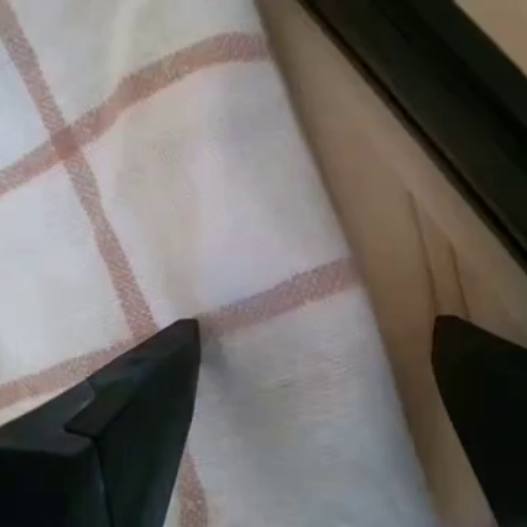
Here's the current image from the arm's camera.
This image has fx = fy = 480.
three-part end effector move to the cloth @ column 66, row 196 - 6.9 centimeters to the left / 2.7 centimeters up / 3.6 centimeters forward.
